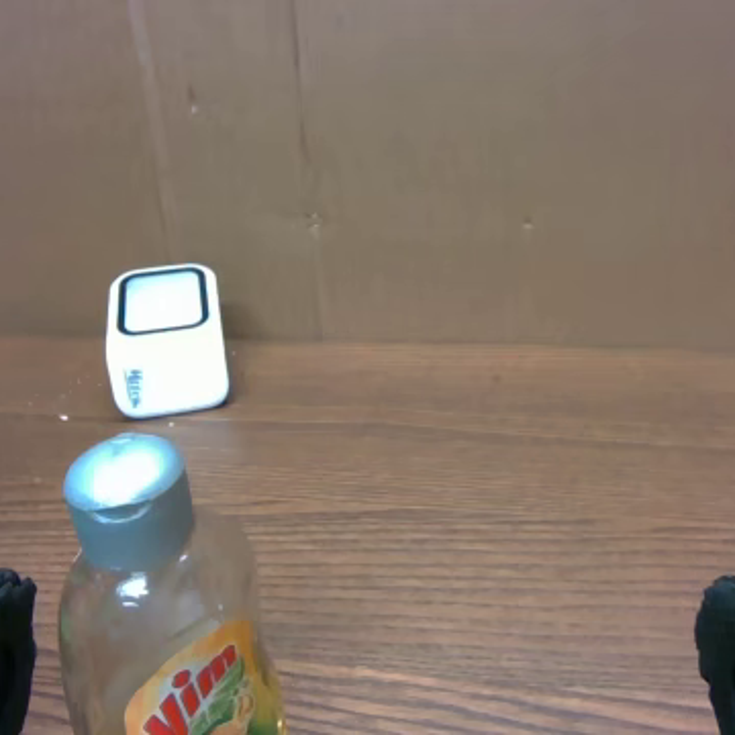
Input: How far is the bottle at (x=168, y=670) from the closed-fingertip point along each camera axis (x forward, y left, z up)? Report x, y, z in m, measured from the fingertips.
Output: (0.084, 0.058, -0.048)
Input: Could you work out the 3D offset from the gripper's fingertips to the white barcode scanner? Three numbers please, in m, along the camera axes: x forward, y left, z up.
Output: (0.416, 0.165, 0.032)
